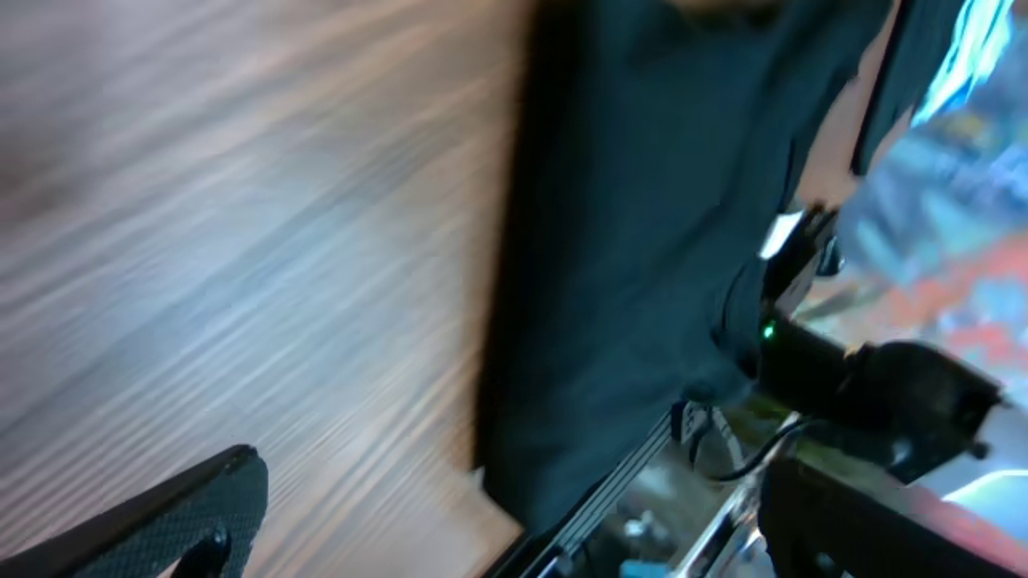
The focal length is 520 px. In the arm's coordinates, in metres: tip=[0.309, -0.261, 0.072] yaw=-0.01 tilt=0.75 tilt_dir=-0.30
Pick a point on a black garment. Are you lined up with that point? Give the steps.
Black garment: at (643, 211)
Spot straight below the gripper: (314, 275)
Error right in the image ≈ 0.095 m
Error up in the image ≈ 0.002 m
Image right, in the arm's axes = (cos(yaw), sin(yaw)) = (cos(-0.01), sin(-0.01)) = (1.000, -0.010)
Image up, in the arm's axes = (-sin(yaw), cos(yaw)) = (0.010, 1.000)
Move = error right × image right + error up × image up = 0.095 × (1.000, -0.010) + 0.002 × (0.010, 1.000) = (0.095, 0.001) m
New position = tip + move = (0.309, -0.261) + (0.095, 0.001) = (0.404, -0.260) m
Distance to move = √(0.095² + 0.001²) = 0.095 m
Lined up (within 0.02 m)? 0.095 ≥ 0.02, so no
